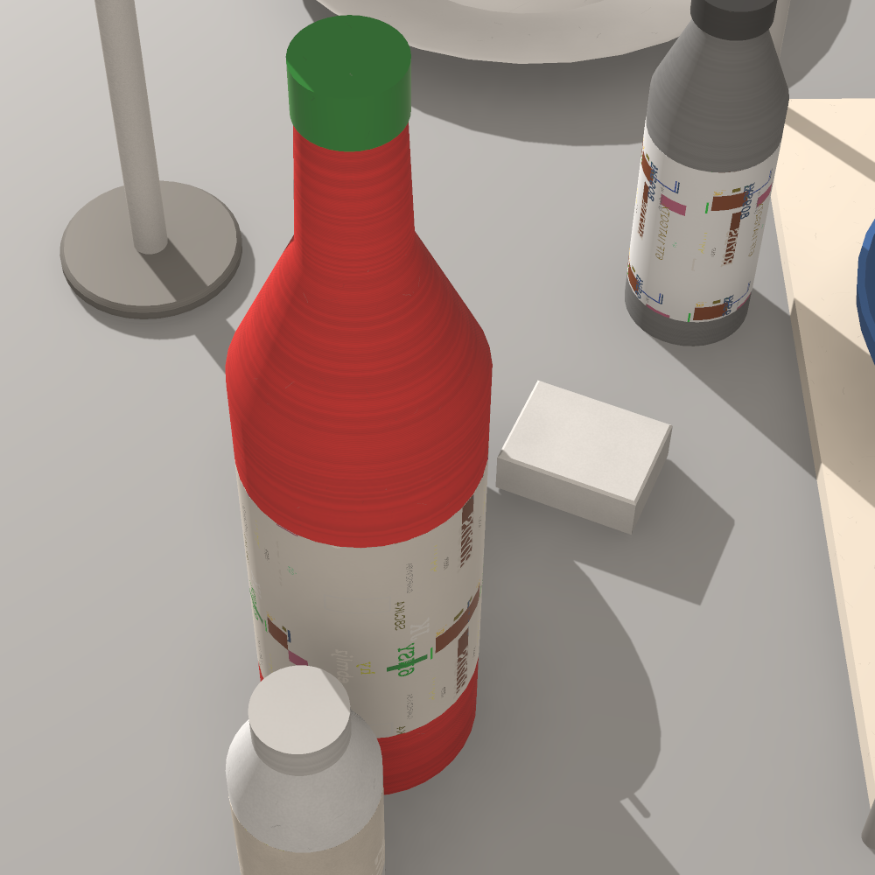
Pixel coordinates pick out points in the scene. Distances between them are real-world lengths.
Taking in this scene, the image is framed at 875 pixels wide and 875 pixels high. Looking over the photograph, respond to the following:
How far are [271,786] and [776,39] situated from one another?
1.412 ft

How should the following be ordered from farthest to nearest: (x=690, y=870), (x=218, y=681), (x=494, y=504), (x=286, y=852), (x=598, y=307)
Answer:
1. (x=598, y=307)
2. (x=494, y=504)
3. (x=218, y=681)
4. (x=690, y=870)
5. (x=286, y=852)

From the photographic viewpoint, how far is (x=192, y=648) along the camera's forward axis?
73.0 centimetres

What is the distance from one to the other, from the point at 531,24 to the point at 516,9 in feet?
0.057

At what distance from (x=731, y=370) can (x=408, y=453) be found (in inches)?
11.67

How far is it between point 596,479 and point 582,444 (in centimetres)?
1.8

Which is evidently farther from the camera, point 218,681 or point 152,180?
point 152,180

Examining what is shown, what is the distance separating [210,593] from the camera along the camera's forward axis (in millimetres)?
745

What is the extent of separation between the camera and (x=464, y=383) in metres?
0.553

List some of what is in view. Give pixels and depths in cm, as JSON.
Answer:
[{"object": "block", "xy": [584, 457], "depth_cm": 76.0}]

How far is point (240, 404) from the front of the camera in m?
0.558

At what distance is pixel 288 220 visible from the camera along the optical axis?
0.864 meters

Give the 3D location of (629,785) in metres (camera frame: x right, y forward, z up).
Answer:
(0.067, 0.698, -0.121)

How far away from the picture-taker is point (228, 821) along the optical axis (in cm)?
68.8

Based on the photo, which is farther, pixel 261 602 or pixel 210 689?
pixel 210 689

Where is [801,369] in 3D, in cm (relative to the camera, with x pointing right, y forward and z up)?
(14.7, 81.0, 2.7)

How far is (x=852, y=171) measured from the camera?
2.850ft

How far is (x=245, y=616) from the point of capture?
739mm
